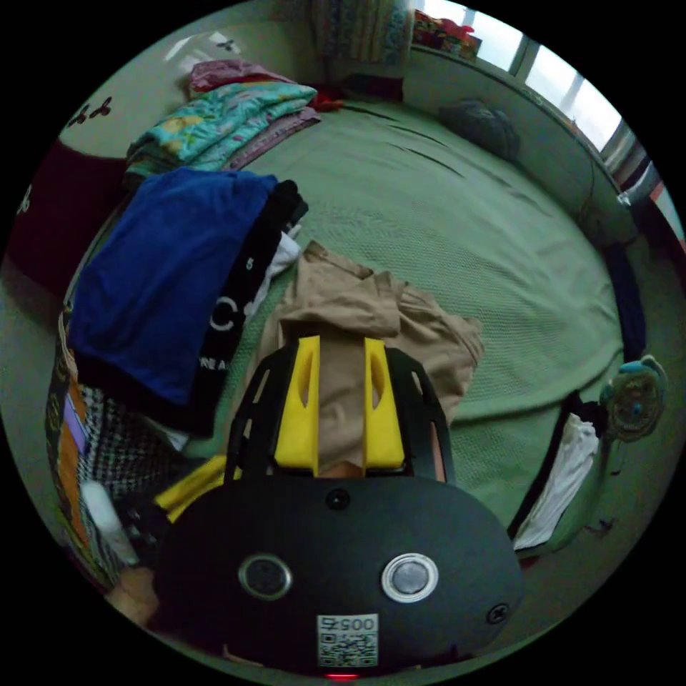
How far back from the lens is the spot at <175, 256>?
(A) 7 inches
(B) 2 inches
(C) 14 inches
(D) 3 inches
A
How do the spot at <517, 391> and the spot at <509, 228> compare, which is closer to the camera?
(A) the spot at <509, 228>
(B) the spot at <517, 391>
B
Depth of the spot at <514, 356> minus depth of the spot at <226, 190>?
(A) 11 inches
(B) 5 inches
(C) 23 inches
B
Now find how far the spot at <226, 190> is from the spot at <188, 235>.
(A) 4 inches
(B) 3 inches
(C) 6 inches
B
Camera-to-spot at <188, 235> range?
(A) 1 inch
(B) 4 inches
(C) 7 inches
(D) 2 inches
C
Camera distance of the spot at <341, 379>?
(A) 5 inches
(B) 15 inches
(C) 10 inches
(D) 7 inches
C
